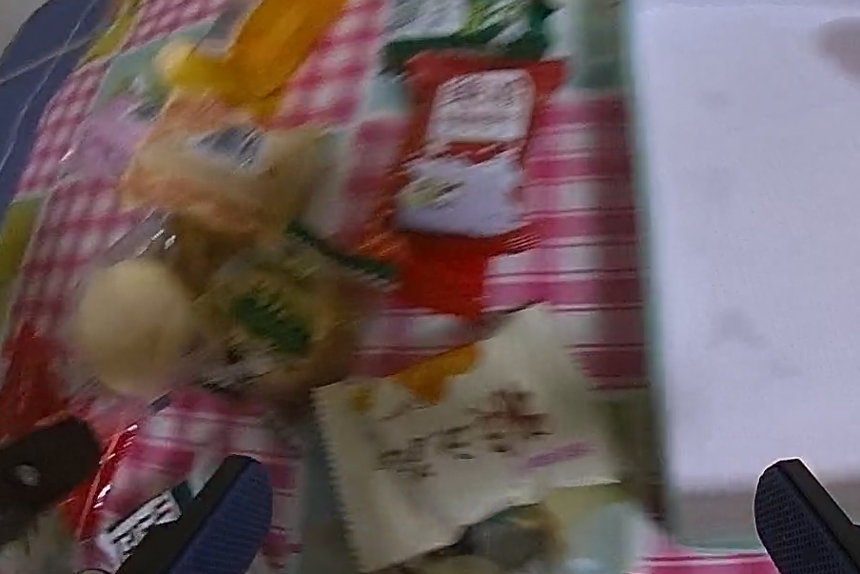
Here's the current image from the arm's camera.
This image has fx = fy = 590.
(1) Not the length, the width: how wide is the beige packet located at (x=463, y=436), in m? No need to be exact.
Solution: 0.05 metres or so.
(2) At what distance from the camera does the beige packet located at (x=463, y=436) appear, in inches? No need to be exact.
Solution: Its depth is about 7 inches.
